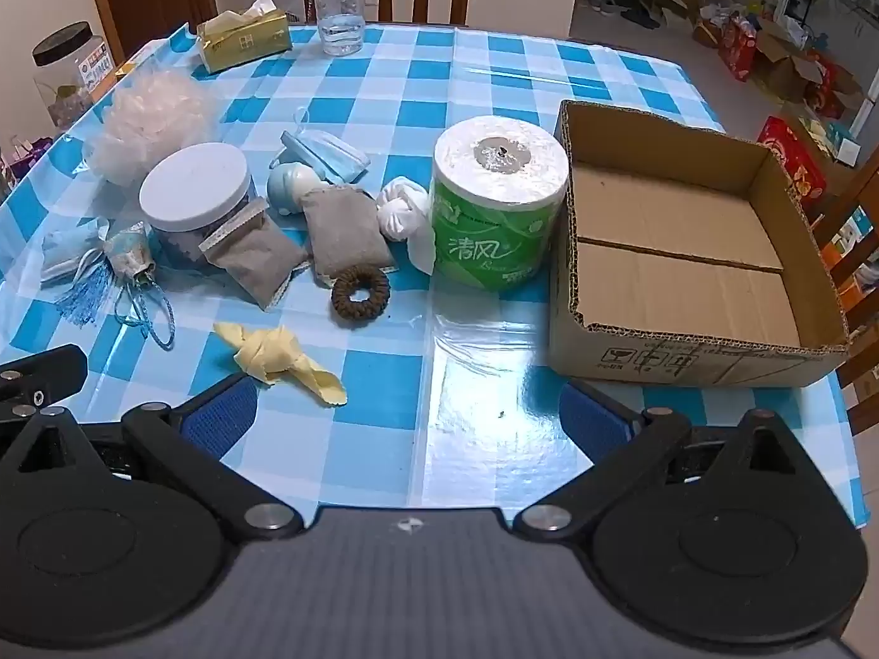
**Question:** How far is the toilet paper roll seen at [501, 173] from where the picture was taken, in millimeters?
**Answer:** 305 millimeters

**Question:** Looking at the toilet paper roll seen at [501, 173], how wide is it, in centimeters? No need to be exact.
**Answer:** 9 centimeters

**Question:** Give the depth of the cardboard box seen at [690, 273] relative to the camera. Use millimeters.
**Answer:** 358 millimeters

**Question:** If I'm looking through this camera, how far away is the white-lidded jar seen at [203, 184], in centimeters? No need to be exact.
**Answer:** 34 centimeters

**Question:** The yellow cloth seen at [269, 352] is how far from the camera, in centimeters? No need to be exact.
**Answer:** 31 centimeters

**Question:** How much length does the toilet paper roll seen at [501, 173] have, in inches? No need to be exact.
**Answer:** 5 inches

